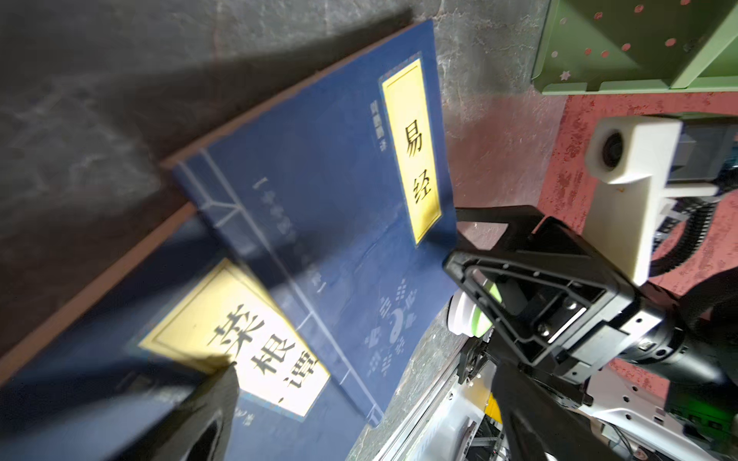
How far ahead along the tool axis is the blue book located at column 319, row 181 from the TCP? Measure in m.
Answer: 0.033 m
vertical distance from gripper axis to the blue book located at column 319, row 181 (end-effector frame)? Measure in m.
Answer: up 0.059 m
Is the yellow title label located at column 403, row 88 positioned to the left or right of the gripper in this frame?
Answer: right
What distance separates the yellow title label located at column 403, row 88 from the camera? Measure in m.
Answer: 0.121 m
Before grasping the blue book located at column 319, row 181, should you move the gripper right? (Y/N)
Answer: N
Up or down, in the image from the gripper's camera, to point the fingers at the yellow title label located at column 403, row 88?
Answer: up
